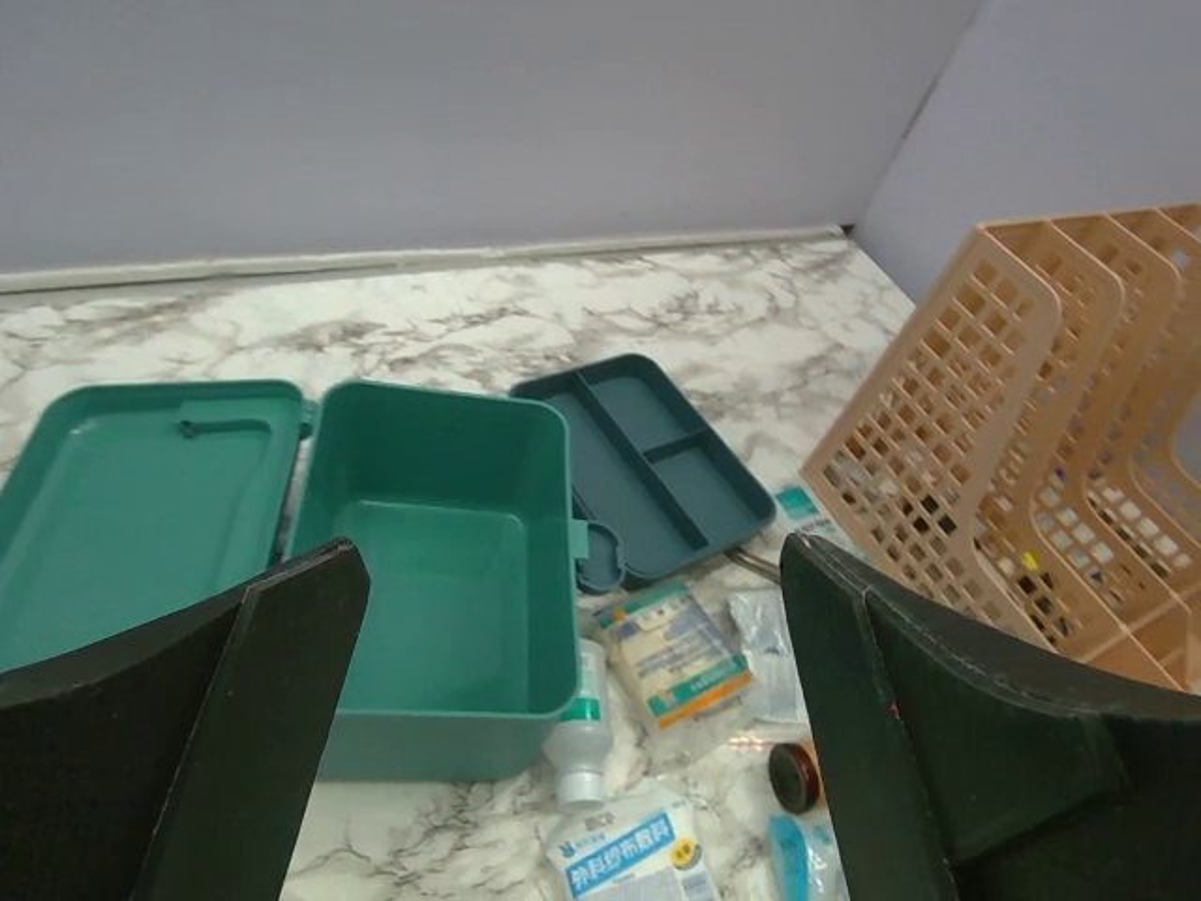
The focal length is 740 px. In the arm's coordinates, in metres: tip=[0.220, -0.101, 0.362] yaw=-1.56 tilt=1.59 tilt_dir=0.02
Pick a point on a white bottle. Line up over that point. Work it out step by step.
White bottle: at (577, 749)
Going straight down, the gripper lands at: (434, 899)
Gap right in the picture ≈ 0.071 m
Gap up in the picture ≈ 0.075 m
Picture right, in the arm's axes = (cos(yaw), sin(yaw)) = (cos(-1.56), sin(-1.56)) = (0.011, -1.000)
Picture up, in the arm's axes = (-sin(yaw), cos(yaw)) = (1.000, 0.011)
Move = gap right * picture right + gap up * picture up = 0.071 * (0.011, -1.000) + 0.075 * (1.000, 0.011) = (0.076, -0.070) m
Goal = tip + move = (0.220, -0.101) + (0.076, -0.070) = (0.296, -0.171) m
Distance to move = sqrt(0.076^2 + (-0.070)^2) = 0.103 m
Lined up to begin with (within 0.02 m)? 0.103 >= 0.02, so no
